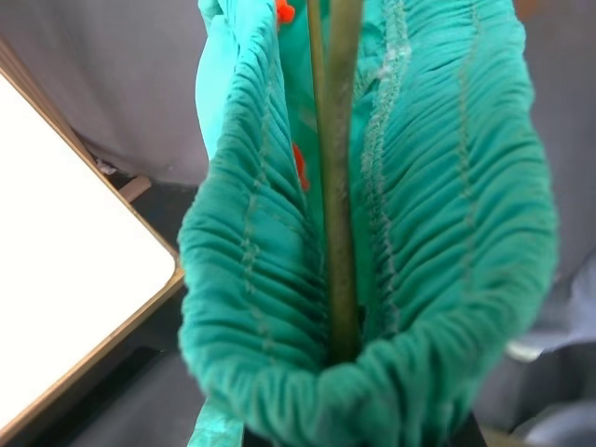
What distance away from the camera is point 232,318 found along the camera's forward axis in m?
0.07

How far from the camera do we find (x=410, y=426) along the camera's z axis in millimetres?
63

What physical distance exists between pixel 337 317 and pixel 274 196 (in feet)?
0.10

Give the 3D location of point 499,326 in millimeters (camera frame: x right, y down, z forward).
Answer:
(37, 18, 65)

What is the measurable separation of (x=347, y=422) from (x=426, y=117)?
68 mm

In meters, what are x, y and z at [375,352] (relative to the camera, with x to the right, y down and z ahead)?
(0.014, 0.023, 0.065)

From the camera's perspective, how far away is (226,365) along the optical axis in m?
0.07

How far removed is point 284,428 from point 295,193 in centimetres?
4.8

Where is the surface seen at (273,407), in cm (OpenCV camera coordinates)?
(-0.4, 3.1, 6.2)

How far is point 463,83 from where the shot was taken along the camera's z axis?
0.09 m

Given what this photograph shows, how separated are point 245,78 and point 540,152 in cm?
6.7

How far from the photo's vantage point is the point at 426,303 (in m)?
0.08

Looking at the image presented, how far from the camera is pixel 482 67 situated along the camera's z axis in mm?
86

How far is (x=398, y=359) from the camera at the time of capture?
0.06 meters

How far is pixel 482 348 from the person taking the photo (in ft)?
0.21

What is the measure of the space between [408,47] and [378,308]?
0.227 feet

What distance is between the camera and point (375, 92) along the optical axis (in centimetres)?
9.8

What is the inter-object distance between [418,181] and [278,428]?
5.9cm
